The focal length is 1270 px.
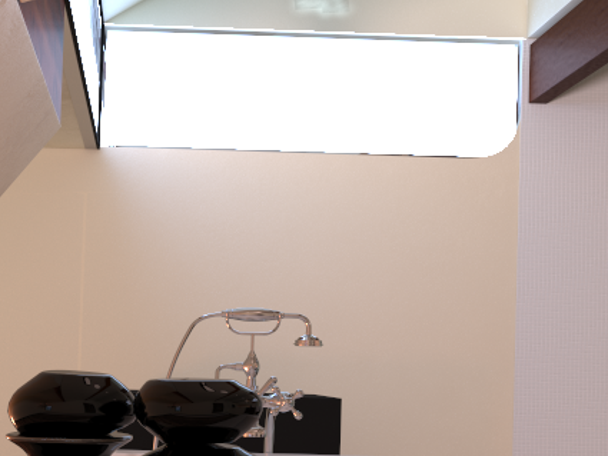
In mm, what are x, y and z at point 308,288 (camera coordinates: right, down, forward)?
(19, 289, 6091)

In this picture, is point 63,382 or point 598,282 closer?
point 63,382

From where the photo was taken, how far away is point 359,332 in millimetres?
6095

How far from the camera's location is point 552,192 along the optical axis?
6296 millimetres

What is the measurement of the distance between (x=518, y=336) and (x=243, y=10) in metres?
2.06

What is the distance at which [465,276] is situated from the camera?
20.3 feet

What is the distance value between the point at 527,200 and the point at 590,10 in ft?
3.50

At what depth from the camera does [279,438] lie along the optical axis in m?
4.88

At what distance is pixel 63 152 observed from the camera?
6.03m

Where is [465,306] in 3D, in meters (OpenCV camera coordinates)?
(0.77, 0.38, 6.17)

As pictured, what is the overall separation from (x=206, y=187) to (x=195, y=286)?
48 cm

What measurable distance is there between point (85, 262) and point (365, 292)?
135cm

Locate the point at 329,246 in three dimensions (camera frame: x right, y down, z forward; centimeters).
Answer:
(12, 9, 613)

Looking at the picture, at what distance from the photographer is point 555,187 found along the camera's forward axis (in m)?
6.30

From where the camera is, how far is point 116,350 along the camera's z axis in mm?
5941

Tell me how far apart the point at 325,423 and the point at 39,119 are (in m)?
2.08

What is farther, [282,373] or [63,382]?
[282,373]

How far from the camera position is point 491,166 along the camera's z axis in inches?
247

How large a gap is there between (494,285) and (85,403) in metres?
5.18

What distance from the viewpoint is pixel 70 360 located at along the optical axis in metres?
5.91
